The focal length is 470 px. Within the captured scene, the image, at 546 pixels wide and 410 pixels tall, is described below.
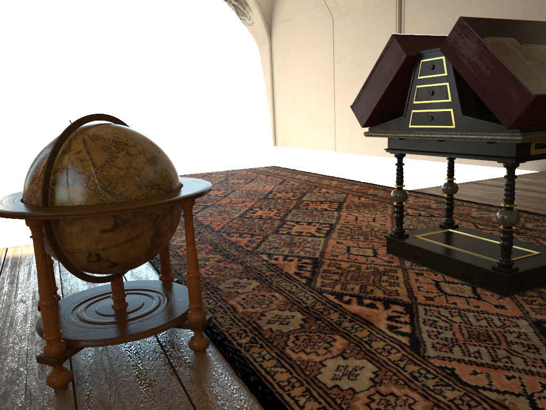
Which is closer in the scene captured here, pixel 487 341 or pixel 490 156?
pixel 487 341

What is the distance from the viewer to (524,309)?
3182 mm

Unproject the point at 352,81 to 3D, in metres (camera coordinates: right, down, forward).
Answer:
(2.45, -4.07, 14.53)

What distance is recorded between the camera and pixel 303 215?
20.8ft

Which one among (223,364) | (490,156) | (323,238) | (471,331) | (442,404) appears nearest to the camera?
(442,404)

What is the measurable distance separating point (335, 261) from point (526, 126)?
198 cm

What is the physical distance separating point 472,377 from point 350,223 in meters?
3.46

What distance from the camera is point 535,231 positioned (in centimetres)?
505

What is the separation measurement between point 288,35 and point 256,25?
2.22m

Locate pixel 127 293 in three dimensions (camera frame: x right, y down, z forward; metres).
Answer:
(-1.00, 0.54, 3.24)

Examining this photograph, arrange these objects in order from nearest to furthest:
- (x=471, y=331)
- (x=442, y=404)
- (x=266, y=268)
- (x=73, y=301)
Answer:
(x=442, y=404) → (x=471, y=331) → (x=73, y=301) → (x=266, y=268)

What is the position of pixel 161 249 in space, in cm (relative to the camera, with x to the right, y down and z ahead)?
(-68, 21, 287)

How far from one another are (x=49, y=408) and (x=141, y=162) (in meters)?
1.34

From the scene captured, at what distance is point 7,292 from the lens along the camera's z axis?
4.06m

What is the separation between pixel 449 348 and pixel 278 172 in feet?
28.4

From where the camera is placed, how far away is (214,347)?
9.59 ft

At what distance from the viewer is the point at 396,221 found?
4436 mm

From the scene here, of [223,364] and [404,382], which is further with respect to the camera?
[223,364]

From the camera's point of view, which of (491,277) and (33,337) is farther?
(491,277)

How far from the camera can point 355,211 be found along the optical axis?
6511 mm

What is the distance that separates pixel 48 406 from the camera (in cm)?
240

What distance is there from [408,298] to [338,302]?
517mm

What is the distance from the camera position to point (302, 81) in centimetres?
1744
